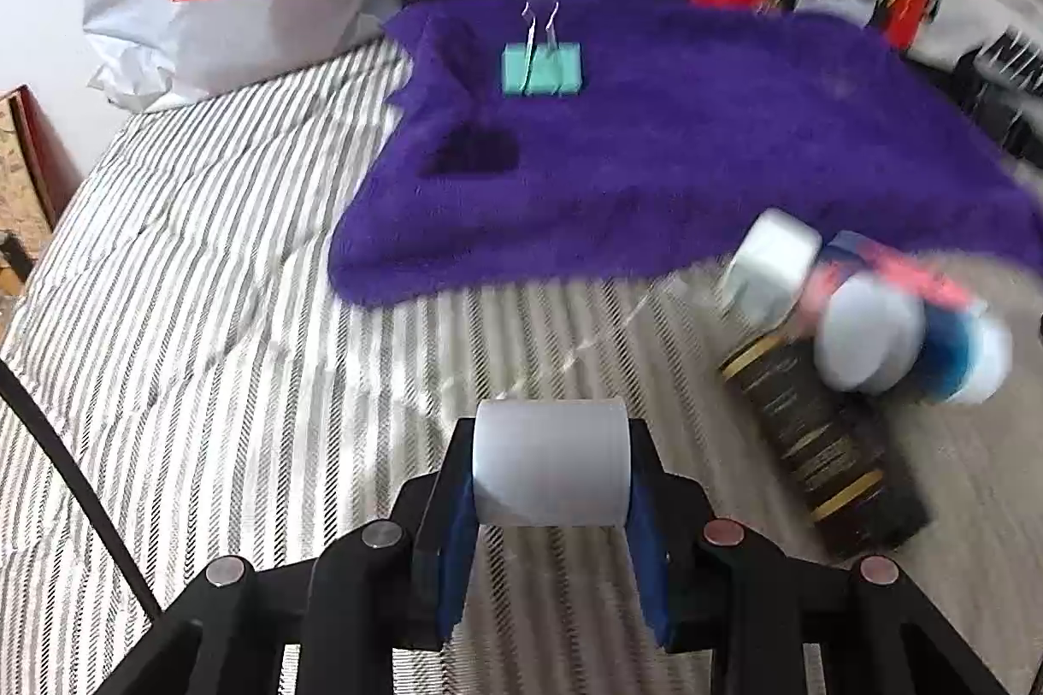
1. In image pixels, stepping by dx = x of the white cap at (769,267) minus x of the white cylinder at (546,461) moves you which way, right or left?
right
2. Reading the image line by line, starting at the top like a page of text, which of the white cylinder at (546,461) or the white cap at (769,267) comes earlier?
the white cap
3. A scanner reads this picture one horizontal line at a time, beginning with the top line. Which of the white cylinder at (546,461) or the white cap at (769,267) does it reach first?
the white cap
4. Would moving the gripper leftward in the image take it from the white cap at (769,267) toward the white cylinder at (546,461)?
yes
5. A rope from the camera is just long enough to reach the white cap at (769,267). Would it reach the white cylinder at (546,461) too?
yes
6. With only the camera's flash as light, would the white cylinder at (546,461) receive less flash light than the white cap at (769,267)?
no
